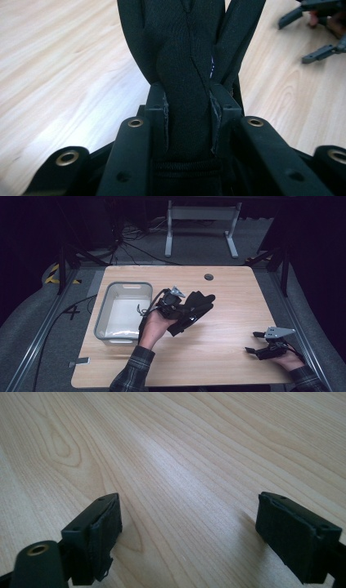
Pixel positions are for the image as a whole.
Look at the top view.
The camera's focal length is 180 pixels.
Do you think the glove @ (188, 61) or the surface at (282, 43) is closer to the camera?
It's the glove @ (188, 61).
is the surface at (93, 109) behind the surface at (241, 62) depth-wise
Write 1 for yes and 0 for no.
1
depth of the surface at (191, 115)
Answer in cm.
It's roughly 9.6 cm from the lens.
